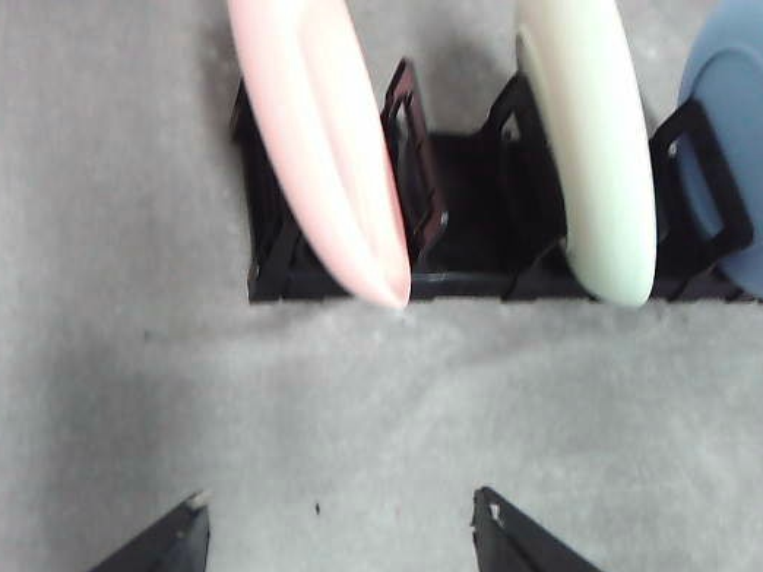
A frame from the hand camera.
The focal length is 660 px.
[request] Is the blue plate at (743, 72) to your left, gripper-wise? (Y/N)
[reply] N
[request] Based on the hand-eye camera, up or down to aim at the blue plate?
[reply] up
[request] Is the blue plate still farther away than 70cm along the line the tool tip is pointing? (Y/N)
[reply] N
